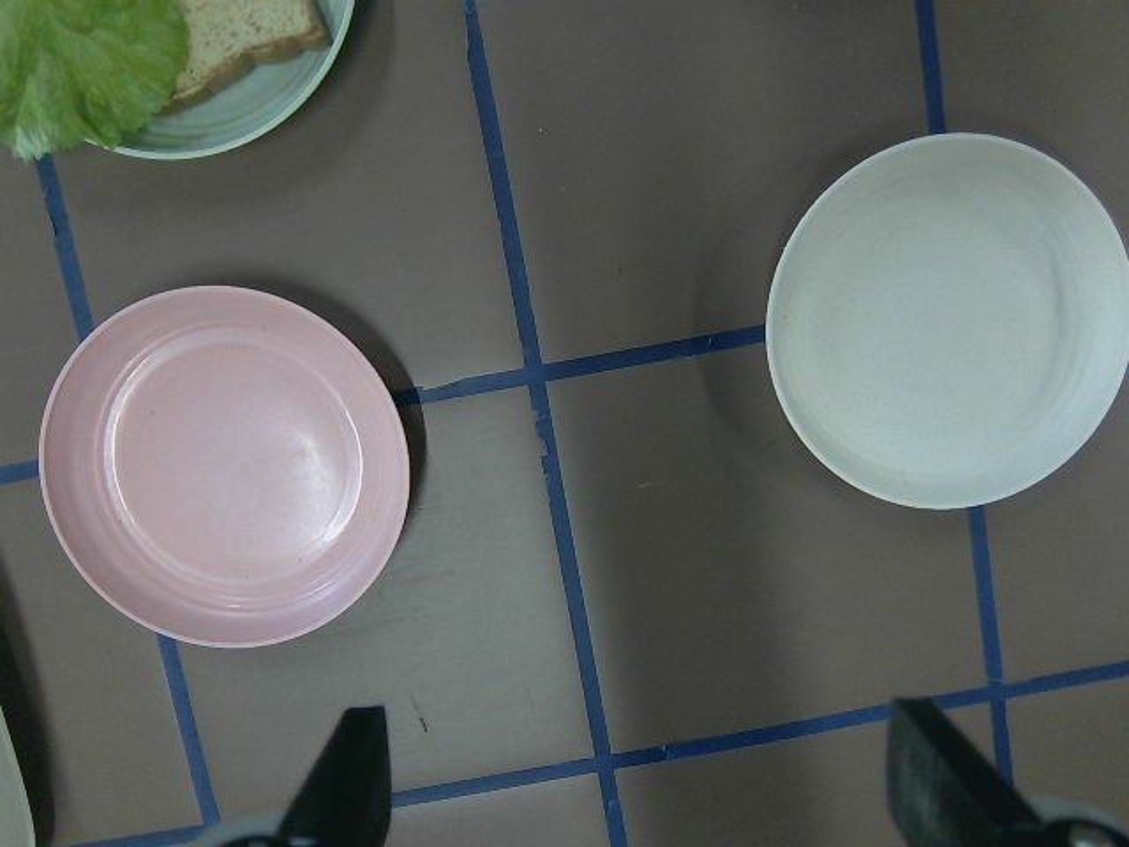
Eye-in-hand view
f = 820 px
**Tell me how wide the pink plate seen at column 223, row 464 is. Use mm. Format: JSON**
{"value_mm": 203}

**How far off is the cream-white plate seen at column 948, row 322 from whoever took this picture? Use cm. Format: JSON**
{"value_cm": 46.3}

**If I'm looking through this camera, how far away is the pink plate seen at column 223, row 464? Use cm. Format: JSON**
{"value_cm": 47.2}

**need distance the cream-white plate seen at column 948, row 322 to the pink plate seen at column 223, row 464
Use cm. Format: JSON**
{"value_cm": 42.2}

